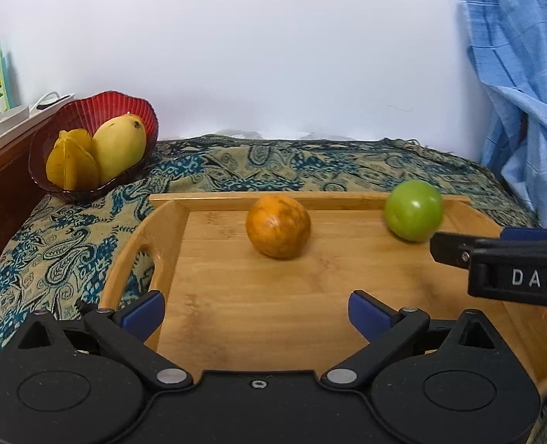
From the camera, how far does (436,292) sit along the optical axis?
21.7cm

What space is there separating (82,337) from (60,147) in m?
0.30

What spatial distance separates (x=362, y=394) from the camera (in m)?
0.06

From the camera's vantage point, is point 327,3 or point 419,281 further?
point 327,3

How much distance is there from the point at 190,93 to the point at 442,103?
0.57m

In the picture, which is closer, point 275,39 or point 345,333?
point 345,333

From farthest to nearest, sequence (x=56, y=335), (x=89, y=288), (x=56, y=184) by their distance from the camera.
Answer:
(x=56, y=184), (x=89, y=288), (x=56, y=335)

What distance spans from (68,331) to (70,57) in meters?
0.66

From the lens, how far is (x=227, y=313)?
20.1 cm

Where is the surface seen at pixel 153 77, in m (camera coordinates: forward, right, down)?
(0.502, -0.240, -0.297)

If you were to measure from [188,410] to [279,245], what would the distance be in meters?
0.17

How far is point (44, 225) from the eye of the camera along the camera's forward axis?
0.30 m

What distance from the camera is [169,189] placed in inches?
13.10

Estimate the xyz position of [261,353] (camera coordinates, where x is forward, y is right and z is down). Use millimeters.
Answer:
(177, -7, 86)

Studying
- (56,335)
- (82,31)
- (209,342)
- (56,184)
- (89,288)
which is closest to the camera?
(56,335)

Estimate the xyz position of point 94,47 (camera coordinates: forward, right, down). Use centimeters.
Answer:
(44.0, -37.1, -37.1)

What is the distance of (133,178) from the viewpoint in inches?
14.36

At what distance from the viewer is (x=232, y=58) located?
0.50m

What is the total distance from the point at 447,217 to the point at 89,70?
0.70 m

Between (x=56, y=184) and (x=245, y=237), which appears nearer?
(x=245, y=237)

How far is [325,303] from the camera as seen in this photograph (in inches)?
8.31

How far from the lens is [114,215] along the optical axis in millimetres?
304

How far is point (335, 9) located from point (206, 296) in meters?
0.55
